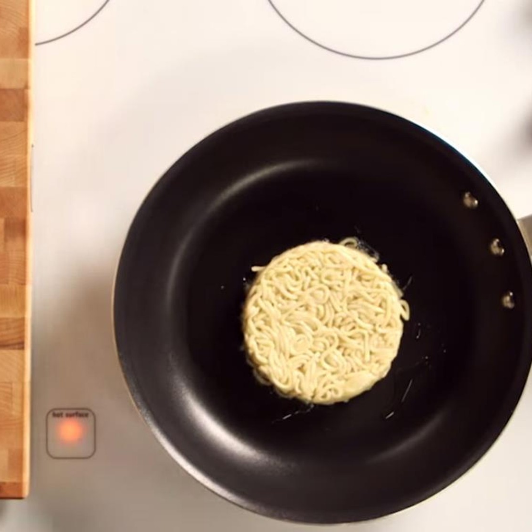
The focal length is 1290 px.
[INFO] depth reading for the pan rim at pixel (295, 515): 76.7 cm
[INFO] 3D distance between the square indicator outline at pixel (93, 434) and the pan rim at pixel (295, 515): 13.2 cm
[INFO] range to the round ramen noodle cake at pixel (322, 322): 78.7 cm
